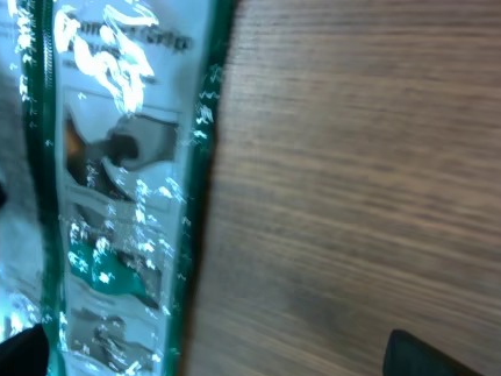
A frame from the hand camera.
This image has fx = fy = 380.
How far in the gripper's pointing direction does the package lie beyond the fingertips? Answer in cm. Number only.

8.9

How much up or down, in end-effector terms, separates the jaws' aim from the package? Answer in cm.

5.8 up

You're trying to reach the package. Move left or right?

left

